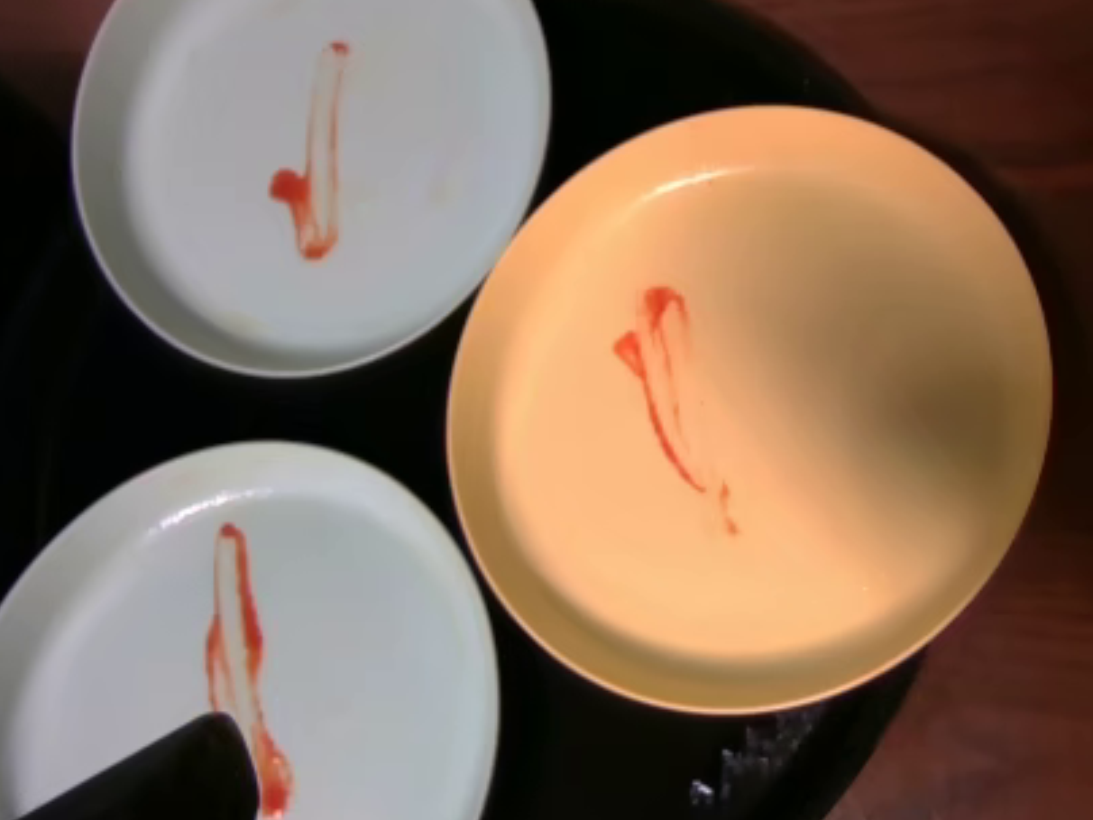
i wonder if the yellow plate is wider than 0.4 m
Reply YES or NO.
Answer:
NO
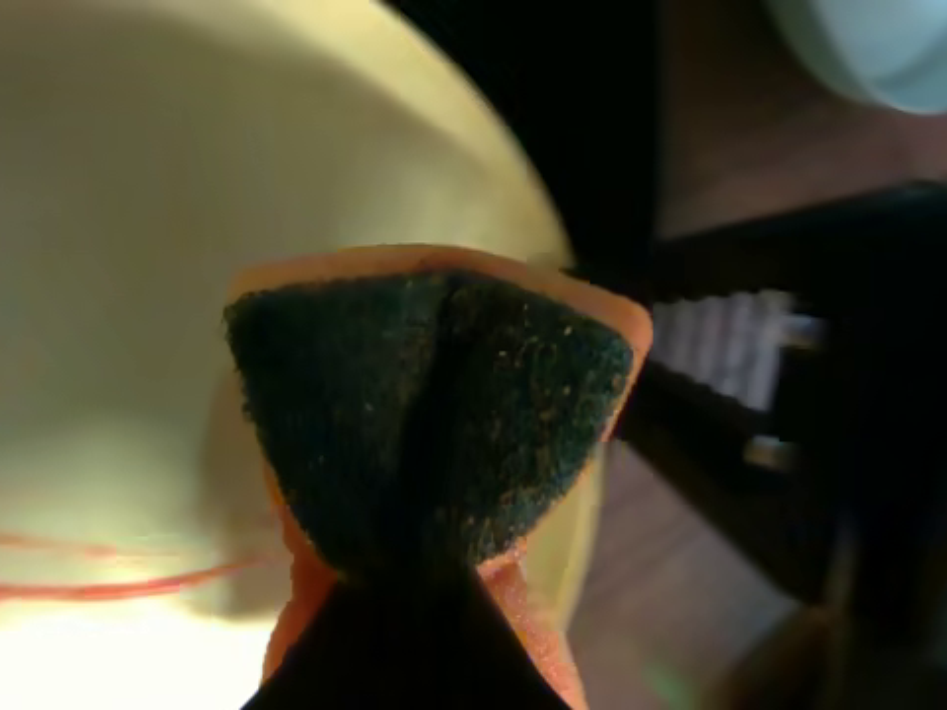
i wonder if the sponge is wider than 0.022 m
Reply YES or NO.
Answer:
YES
